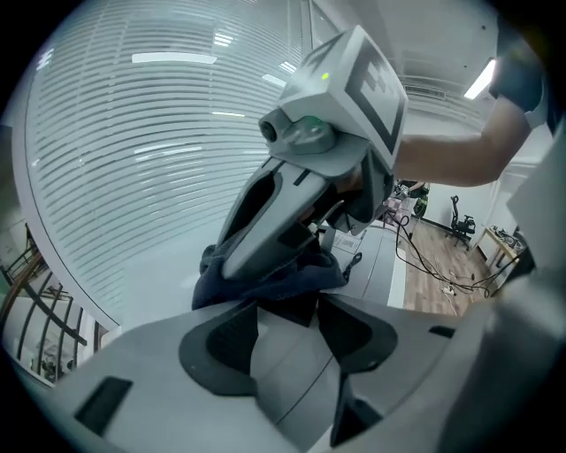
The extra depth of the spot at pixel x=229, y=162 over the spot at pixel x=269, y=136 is 0.317 m.
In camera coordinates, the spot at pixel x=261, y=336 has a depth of 0.089 m.
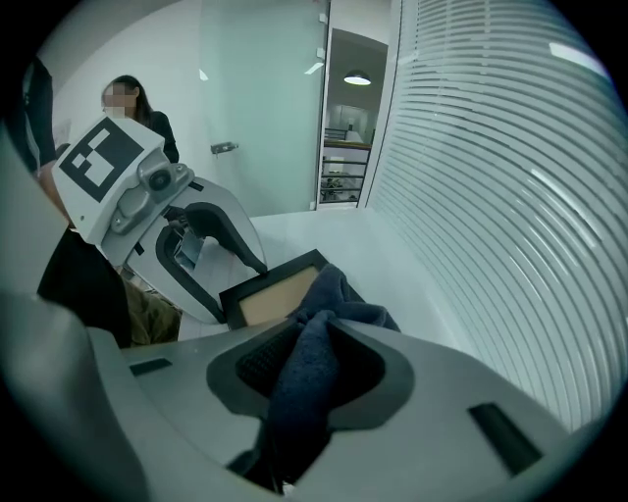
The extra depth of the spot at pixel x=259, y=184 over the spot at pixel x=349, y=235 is 1.038 m.
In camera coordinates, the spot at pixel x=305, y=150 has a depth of 1.178 m.
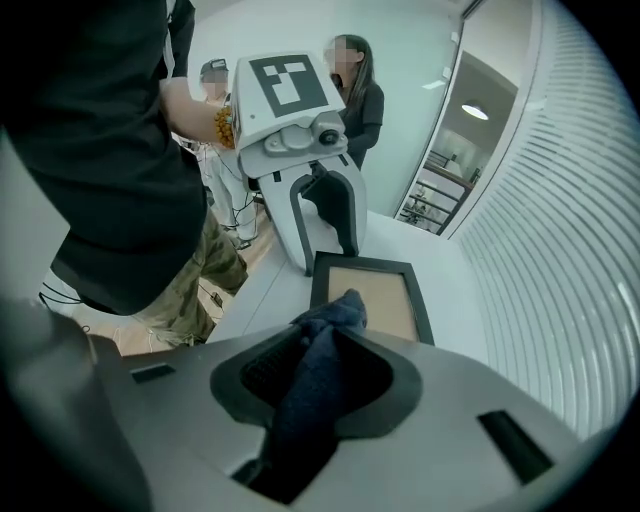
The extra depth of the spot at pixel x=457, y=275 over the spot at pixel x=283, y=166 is 0.065 m.
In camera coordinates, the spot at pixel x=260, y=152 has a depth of 0.106 m.
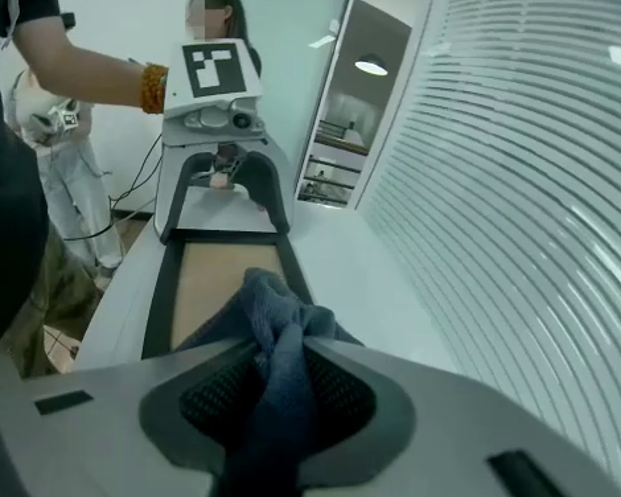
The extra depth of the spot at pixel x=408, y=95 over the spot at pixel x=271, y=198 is 0.235 m.
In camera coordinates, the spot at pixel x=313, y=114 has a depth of 1.238 m.
